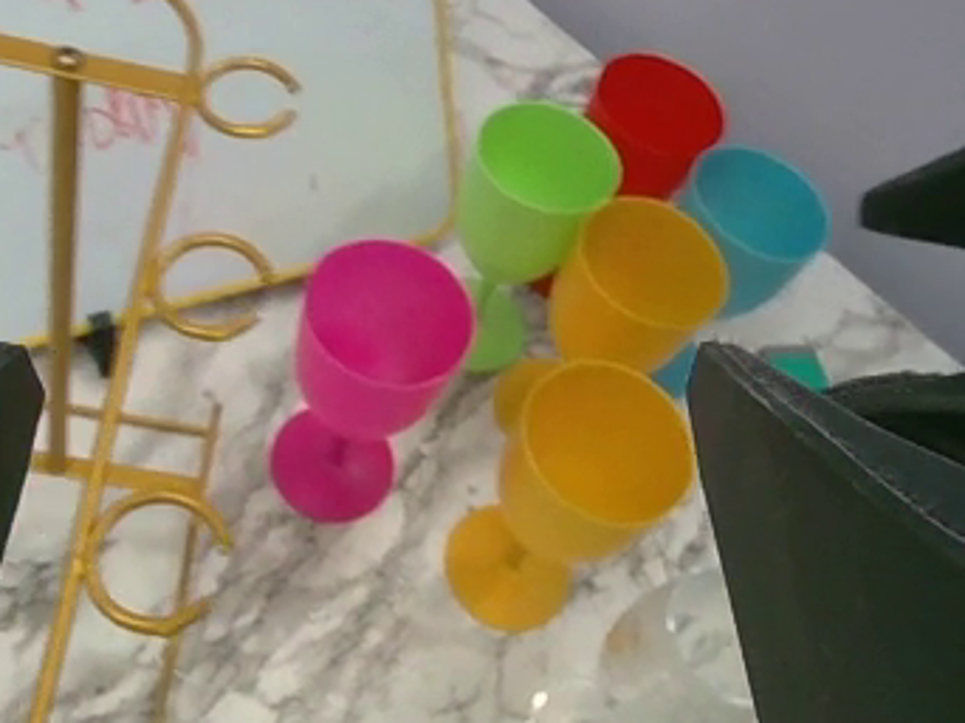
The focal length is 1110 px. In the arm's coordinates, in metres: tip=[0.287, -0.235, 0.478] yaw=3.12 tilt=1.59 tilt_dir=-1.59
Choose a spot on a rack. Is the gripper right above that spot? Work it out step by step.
Rack: at (80, 74)
Going straight down, the gripper lands: below the picture
Gap right in the picture ~ -0.070 m
Gap up in the picture ~ 0.185 m
Picture right, in the arm's axes = (cos(yaw), sin(yaw)) = (cos(3.12), sin(3.12)) = (-1.000, 0.022)
Picture up, in the arm's axes = (-sin(yaw), cos(yaw)) = (-0.022, -1.000)
Move = gap right * picture right + gap up * picture up = -0.070 * (-1.000, 0.022) + 0.185 * (-0.022, -1.000) = (0.066, -0.187) m
New position = tip + move = (0.287, -0.235) + (0.066, -0.187) = (0.353, -0.422) m
Distance to move = sqrt(0.066**2 + (-0.187)**2) = 0.198 m
Lined up (within 0.02 m)? 0.198 >= 0.02, so no
